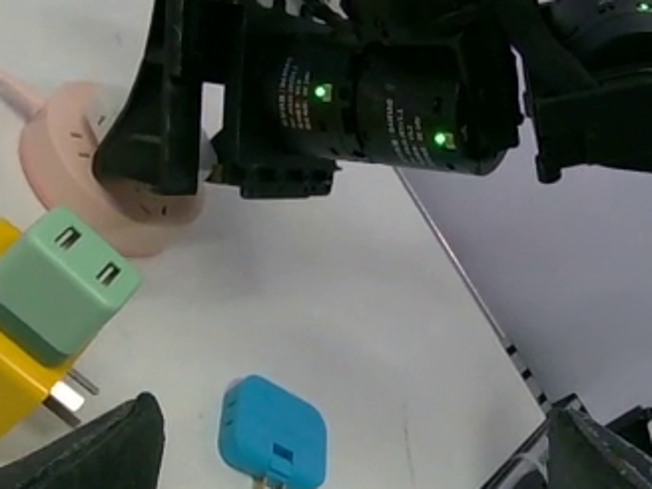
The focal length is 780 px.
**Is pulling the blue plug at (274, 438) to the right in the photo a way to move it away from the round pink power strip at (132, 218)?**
Yes

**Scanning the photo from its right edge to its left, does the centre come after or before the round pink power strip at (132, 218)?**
Before

